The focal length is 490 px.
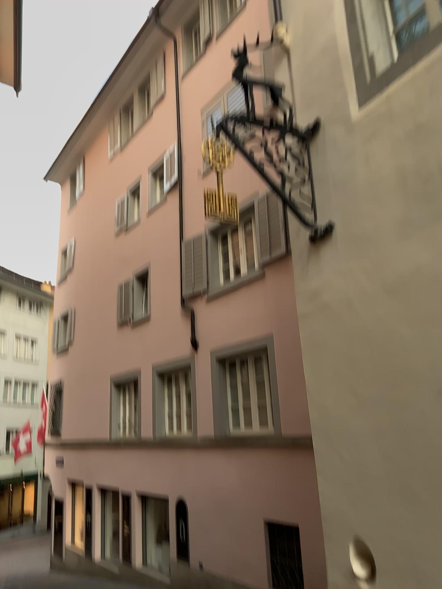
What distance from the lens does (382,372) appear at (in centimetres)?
317

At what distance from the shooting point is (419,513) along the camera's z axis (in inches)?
112

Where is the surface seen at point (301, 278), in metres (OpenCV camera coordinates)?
(0.65, -0.12, 4.03)

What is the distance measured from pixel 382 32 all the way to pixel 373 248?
5.45ft

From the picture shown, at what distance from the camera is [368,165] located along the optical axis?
3.38 m

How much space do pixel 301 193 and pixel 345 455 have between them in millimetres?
2064

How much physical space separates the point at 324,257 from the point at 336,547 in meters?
2.09

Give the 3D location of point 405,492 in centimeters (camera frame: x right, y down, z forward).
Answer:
(110, 119, 294)

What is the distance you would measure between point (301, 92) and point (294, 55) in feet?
1.32

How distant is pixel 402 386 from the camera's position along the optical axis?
3.02m

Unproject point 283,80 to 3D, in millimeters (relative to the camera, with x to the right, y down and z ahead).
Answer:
(532, -1843, 4273)

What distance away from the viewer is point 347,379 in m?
3.46

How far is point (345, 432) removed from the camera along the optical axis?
11.3ft

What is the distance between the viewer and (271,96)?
394 cm

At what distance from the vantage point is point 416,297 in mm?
2967

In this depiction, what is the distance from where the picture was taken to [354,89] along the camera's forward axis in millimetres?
3576
